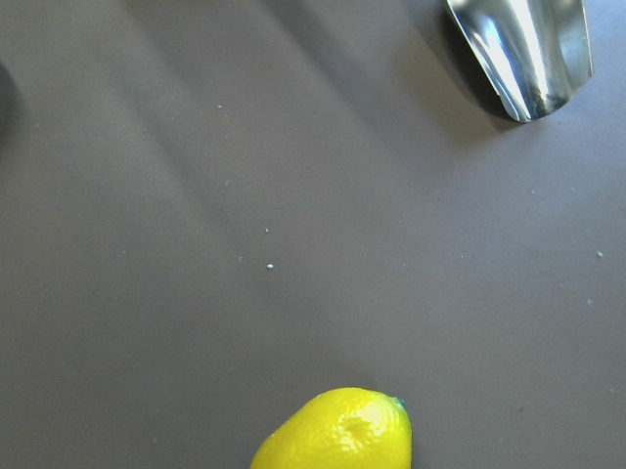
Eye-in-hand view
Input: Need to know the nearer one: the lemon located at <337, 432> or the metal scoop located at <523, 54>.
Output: the lemon
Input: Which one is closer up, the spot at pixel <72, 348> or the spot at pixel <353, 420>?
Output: the spot at pixel <353, 420>
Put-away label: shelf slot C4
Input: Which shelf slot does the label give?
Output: The label gives shelf slot C4.
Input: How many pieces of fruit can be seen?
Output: Just one
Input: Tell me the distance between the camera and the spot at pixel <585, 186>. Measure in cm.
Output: 30.2 centimetres
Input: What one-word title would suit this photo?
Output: Lemon
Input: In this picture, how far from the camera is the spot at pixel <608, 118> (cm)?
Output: 31.6 centimetres
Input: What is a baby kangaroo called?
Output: A joey
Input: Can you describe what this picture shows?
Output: A yellow lemon sits at the bottom of a dark grey surface, with a shiny curved metal object at the top right.
